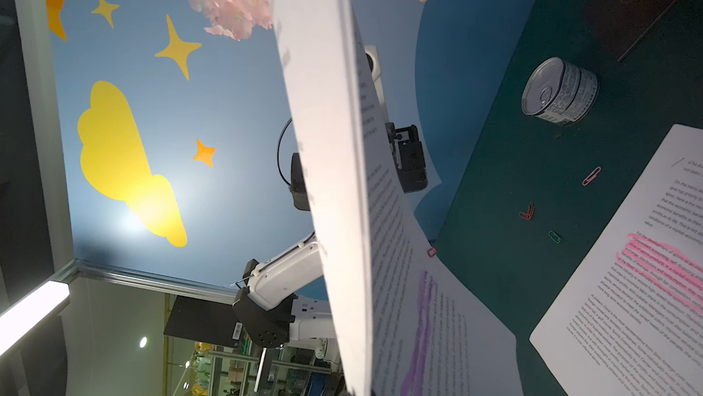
How broad is the tin can? The tin can is approximately 9.4 cm in width.
